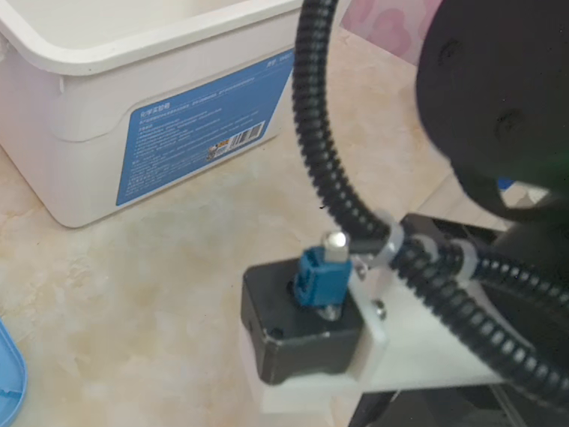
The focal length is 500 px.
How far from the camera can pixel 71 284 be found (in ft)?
1.21

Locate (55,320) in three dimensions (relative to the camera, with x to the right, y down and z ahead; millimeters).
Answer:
(-170, 76, 344)

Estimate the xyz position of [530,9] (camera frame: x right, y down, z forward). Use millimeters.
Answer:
(48, -39, 132)

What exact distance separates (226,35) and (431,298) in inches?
10.58

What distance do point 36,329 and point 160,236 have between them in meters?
0.14

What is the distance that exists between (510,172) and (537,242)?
79mm

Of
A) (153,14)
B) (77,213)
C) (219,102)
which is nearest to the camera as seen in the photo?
(77,213)

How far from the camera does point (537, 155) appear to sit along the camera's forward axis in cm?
12.5

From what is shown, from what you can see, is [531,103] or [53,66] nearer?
[531,103]

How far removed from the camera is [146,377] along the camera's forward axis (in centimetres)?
34.5

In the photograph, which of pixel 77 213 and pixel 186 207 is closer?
pixel 77 213

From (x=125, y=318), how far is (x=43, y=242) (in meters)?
0.10

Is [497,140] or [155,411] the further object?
[155,411]

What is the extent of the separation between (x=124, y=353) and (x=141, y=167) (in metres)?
0.14

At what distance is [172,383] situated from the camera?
350 millimetres

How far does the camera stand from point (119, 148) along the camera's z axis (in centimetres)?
36.5

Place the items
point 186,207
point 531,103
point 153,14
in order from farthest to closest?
point 153,14
point 186,207
point 531,103

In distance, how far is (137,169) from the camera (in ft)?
1.31

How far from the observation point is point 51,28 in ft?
1.56

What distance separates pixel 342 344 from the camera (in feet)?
0.55

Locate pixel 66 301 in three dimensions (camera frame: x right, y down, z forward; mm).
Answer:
(-167, 64, 359)

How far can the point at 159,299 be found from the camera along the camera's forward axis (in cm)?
39.2

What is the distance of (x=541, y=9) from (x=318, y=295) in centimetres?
8.1
